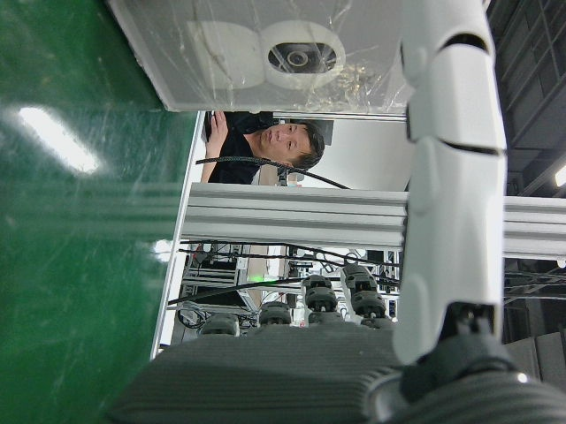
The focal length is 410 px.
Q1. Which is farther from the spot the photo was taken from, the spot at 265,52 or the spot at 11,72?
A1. Between the spot at 265,52 and the spot at 11,72, the one lying at greater depth is the spot at 265,52.

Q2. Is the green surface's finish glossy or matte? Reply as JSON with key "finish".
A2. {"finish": "glossy"}

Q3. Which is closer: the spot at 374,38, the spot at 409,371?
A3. The nearer to the camera, of the spot at 374,38 and the spot at 409,371, is the spot at 409,371.

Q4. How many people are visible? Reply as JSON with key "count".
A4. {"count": 1}

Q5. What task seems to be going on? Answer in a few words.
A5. Unclear; possibly testing a robot hand

